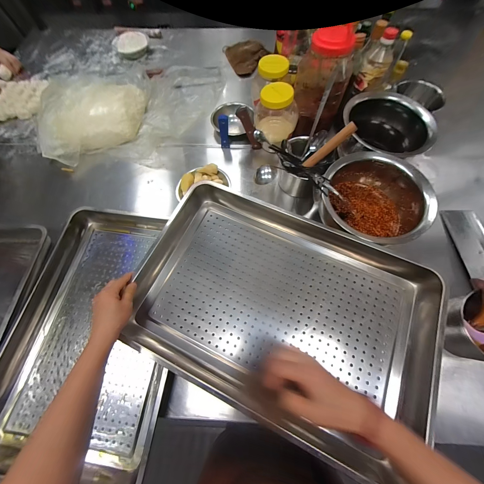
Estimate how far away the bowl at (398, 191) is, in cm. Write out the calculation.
Opposite edges: (319, 201), (437, 201)
Actual size ≈ 30.4 cm
Size in pixels = 437 - 319 = 118 px
Focal length ≈ 210 px
Distance = focal length × actual size / size in pixels = 210 × 30.4 / 118 = 54.1 cm
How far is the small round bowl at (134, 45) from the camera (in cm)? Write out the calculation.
Opposite edges: (116, 45), (148, 45)
Actual size ≈ 14.6 cm
Size in pixels = 148 - 116 = 32 px
Distance = focal length × actual size / size in pixels = 210 × 14.6 / 32 = 95.8 cm
